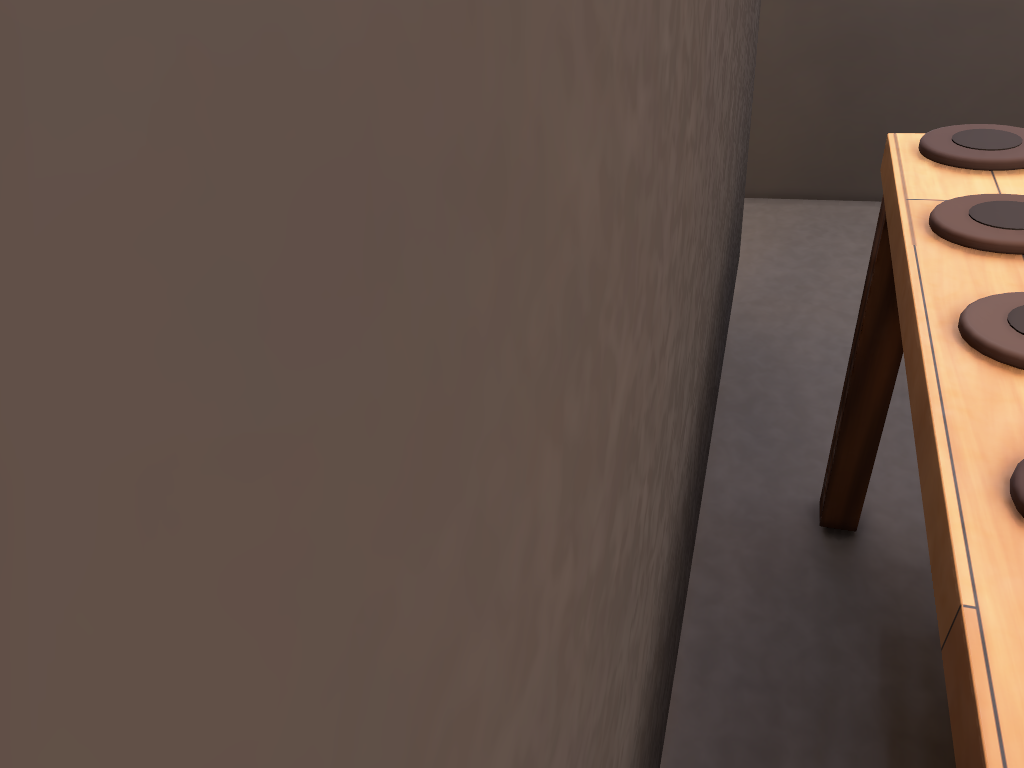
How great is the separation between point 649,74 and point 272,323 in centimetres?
32.6

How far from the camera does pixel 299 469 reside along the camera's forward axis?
0.116m

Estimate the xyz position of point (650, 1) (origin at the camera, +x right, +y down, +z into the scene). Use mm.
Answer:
(66, -182, 360)

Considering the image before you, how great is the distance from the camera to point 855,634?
1.356 meters

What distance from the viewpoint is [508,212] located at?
7.71 inches

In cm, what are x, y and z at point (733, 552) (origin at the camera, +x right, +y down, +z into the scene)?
(44.4, 33.8, 152.2)

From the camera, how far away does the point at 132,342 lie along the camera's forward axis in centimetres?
8.2

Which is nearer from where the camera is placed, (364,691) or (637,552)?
(364,691)

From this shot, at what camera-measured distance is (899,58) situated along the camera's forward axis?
226.3cm

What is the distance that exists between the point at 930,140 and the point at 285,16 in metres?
1.185

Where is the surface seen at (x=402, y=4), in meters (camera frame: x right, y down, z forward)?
(-0.019, -0.066, 0.131)

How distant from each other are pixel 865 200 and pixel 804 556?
1.556 metres

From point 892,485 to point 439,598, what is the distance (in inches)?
65.28

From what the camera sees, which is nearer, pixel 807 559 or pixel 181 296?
pixel 181 296

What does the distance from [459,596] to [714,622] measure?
1335mm

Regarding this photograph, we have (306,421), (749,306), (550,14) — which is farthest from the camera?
(749,306)

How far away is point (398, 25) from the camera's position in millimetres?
131

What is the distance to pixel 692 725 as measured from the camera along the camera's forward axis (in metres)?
1.265

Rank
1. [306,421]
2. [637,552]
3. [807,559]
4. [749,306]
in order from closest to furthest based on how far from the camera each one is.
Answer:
[306,421], [637,552], [807,559], [749,306]

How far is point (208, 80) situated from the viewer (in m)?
0.089

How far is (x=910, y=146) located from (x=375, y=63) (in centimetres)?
118.3

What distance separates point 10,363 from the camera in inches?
2.71

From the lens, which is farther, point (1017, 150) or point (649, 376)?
point (1017, 150)
